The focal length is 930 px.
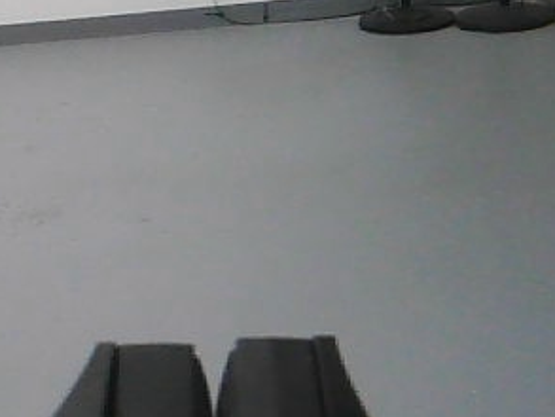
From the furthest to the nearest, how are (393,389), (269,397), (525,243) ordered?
(525,243) > (393,389) > (269,397)

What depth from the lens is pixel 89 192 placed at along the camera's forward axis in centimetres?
252.6

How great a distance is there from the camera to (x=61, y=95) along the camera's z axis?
3.37m

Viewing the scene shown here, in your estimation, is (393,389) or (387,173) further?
(387,173)

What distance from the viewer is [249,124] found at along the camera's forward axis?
293.3cm

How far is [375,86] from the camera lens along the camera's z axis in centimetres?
318.0

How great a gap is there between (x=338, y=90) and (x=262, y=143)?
1.712ft

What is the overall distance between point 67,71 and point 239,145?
47.22 inches

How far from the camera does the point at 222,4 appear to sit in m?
4.10

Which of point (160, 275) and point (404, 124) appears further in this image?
point (404, 124)

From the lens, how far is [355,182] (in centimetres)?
246.7

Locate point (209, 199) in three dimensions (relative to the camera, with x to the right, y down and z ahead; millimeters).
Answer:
(-178, -23, 2429)

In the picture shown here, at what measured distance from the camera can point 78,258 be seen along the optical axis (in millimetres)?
2179

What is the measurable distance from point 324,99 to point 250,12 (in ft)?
3.84

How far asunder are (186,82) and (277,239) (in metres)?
1.36

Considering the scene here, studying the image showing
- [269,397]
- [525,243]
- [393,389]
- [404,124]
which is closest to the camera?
[269,397]

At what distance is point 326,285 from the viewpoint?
1.99 m

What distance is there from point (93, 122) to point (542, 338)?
5.847 ft

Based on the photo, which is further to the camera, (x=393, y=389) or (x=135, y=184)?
(x=135, y=184)

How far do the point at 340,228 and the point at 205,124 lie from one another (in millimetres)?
889

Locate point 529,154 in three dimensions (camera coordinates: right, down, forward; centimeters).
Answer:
(67.0, -14.7, 255.7)

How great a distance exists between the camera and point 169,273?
6.825 ft

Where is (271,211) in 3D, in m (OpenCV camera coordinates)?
(-0.015, 0.007, 2.340)
